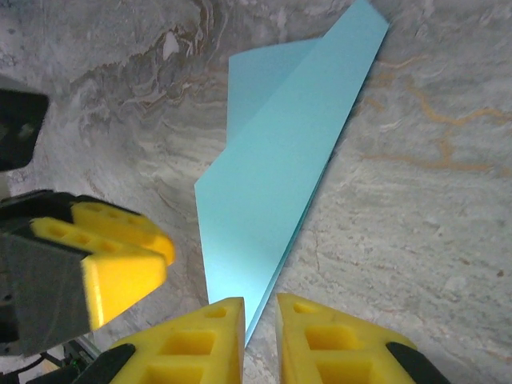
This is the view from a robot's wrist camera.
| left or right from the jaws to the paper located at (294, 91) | Right |
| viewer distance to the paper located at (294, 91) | 14 cm |
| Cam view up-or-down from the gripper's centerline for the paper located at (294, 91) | Up |
